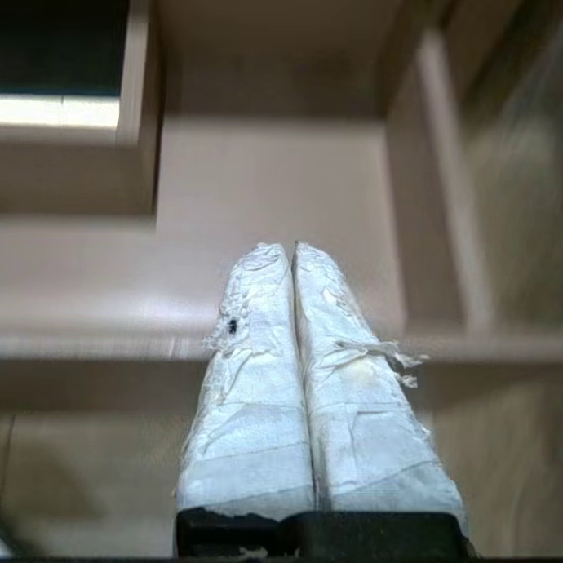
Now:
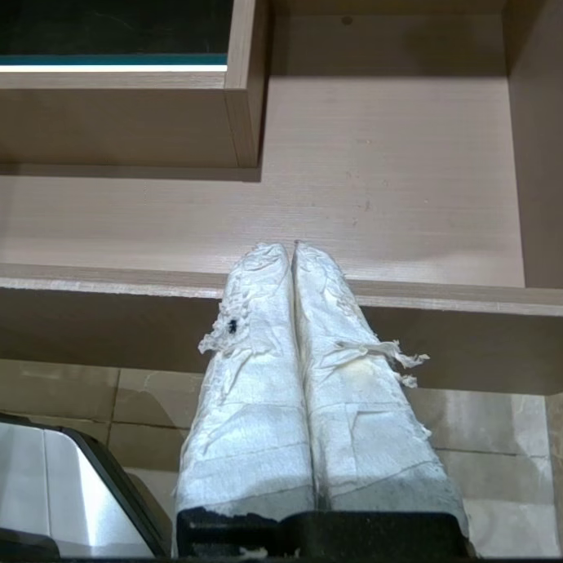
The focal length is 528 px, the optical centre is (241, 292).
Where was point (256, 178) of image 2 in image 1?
[151, 225]
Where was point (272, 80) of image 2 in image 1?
[166, 125]
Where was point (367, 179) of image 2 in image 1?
[260, 224]
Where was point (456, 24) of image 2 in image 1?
[335, 81]
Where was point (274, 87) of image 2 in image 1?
[167, 133]
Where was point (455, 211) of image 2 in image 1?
[341, 254]
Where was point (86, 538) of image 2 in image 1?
out of view
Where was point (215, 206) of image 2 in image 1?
[111, 252]
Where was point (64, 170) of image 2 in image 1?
out of view
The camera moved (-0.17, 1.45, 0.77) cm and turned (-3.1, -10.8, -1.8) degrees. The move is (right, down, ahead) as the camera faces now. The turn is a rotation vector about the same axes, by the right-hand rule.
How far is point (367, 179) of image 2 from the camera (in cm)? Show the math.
In image 1: (260, 224)
Lens distortion: small
Corrected for the turn = (260, 224) rotated by (3.1, 10.8, 1.8) degrees = (365, 195)
Disparity in y = 195 - 179 = 16 px
Pixels from centre = 195 - 292 = -97 px
Depth = (focal length * move down - pixels from centre * move ahead) / disparity = (528 * 1.45 - (-97) * 0.77) / 16 = (765.6 - (-74.69)) / 16 = 840.29 / 16 = 52.5 cm
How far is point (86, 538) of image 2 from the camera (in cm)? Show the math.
In image 1: out of view, so can't triangulate
Depth by eye: about 44.7 cm
